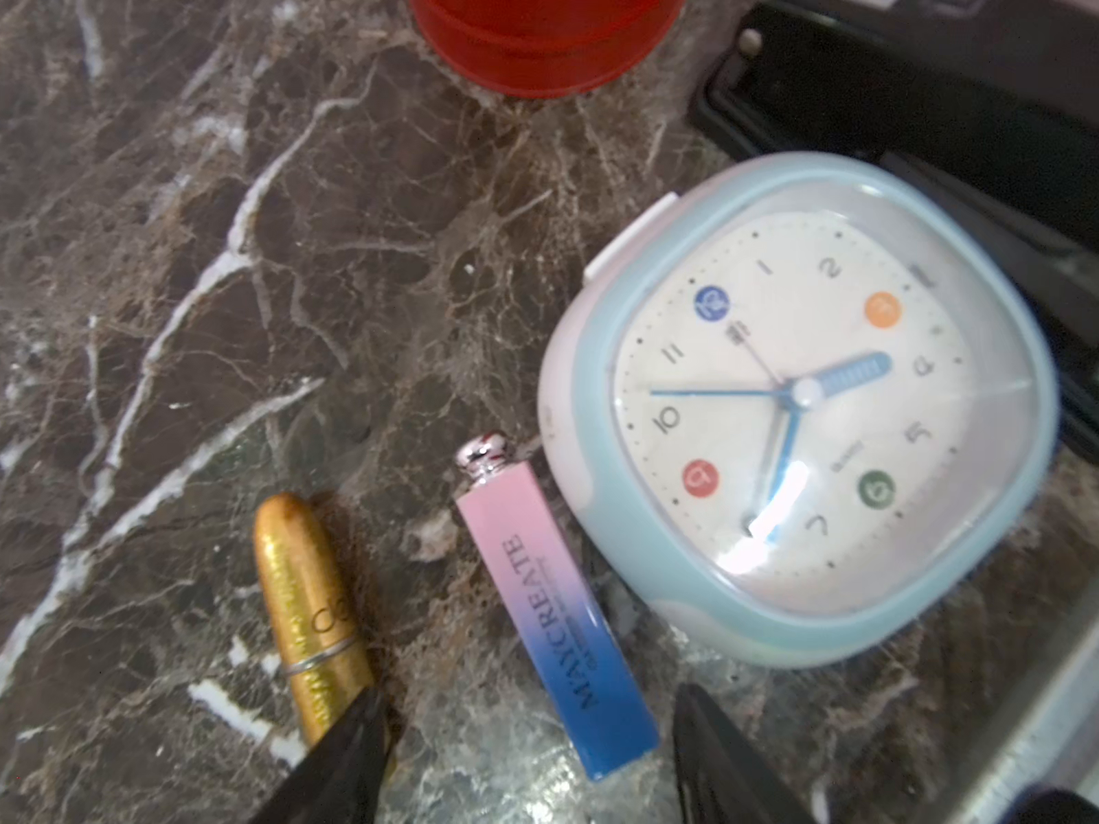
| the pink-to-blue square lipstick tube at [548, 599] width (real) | 19 mm |
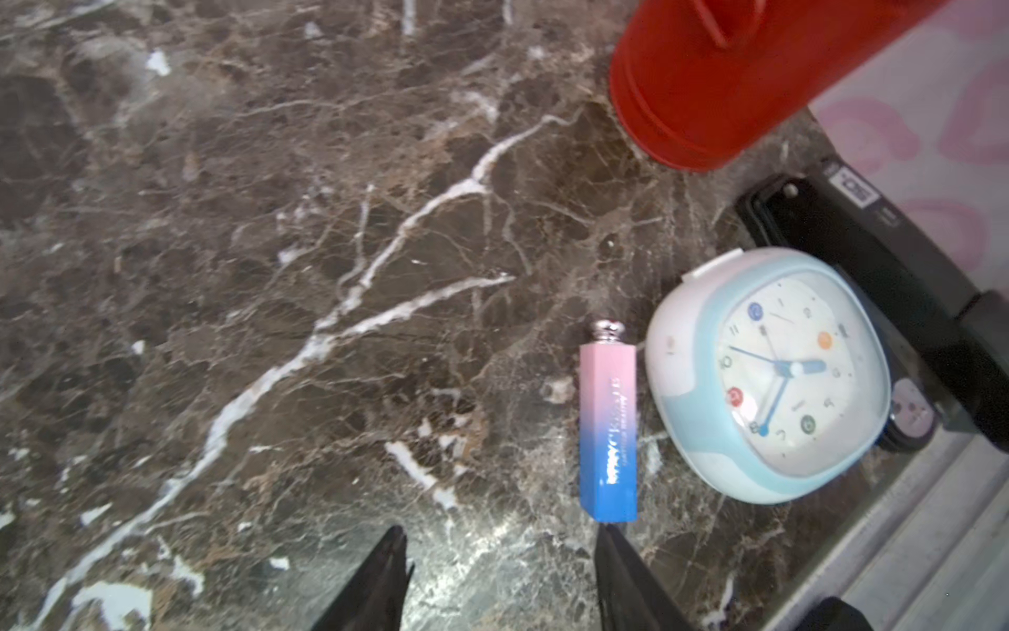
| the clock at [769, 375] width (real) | 100 mm |
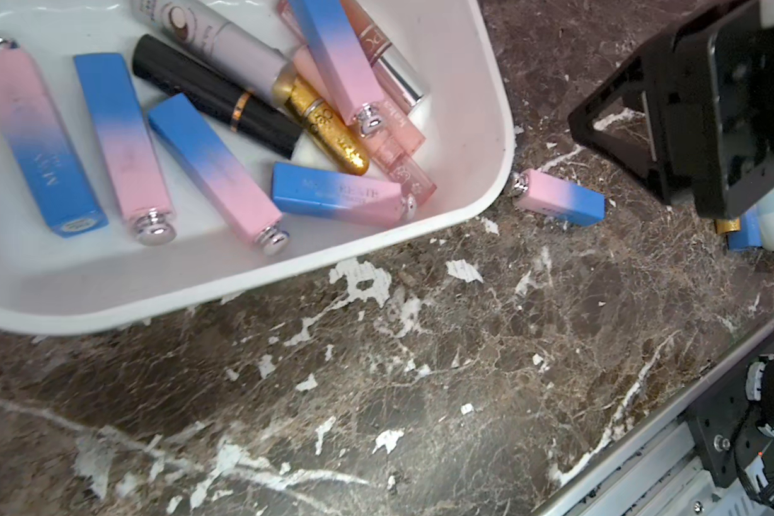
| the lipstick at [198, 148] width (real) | 22 mm |
